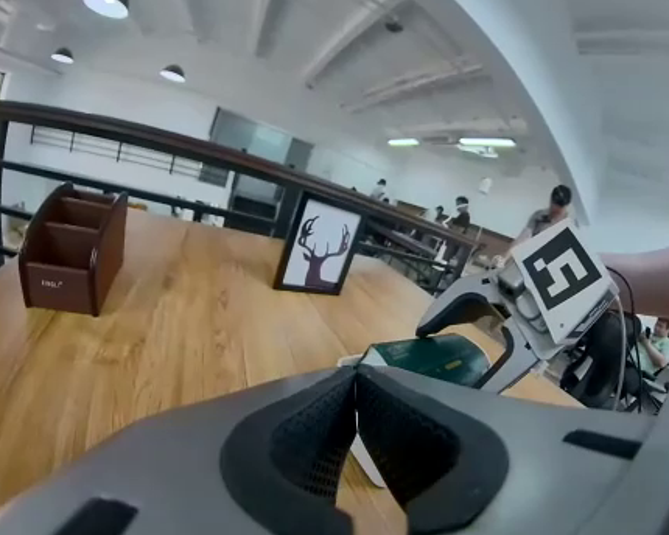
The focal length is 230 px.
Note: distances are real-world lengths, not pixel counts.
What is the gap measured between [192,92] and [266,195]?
9.409 feet

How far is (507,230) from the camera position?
3996mm

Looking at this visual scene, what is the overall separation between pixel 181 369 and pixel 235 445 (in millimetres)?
227

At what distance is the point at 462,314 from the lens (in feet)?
0.846

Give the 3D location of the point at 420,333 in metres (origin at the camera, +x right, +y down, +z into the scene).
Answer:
(0.104, 0.082, 0.272)

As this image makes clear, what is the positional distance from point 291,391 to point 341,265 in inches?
16.66

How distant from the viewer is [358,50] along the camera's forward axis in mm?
3046

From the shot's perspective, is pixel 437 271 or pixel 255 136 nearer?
pixel 437 271

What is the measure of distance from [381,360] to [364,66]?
4958 millimetres

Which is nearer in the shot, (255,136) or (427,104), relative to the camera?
(427,104)

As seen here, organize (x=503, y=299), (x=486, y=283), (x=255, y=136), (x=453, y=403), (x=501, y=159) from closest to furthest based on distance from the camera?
(x=453, y=403), (x=503, y=299), (x=486, y=283), (x=501, y=159), (x=255, y=136)

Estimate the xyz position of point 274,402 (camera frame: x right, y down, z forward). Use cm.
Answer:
(-2.1, 4.7, 7.6)

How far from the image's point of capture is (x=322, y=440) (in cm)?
8.0

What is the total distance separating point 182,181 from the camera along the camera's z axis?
14.845ft

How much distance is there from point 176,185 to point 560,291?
19.533 ft

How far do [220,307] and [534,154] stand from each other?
525.6 cm

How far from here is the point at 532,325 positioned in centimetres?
16.9

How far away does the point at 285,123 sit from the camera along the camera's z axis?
15.510 feet

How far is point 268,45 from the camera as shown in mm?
3449

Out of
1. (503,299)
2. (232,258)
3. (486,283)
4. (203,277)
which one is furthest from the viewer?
(232,258)

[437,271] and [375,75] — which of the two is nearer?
[437,271]

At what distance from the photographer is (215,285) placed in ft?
1.292

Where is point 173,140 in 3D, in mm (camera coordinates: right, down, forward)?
(-540, -408, 640)
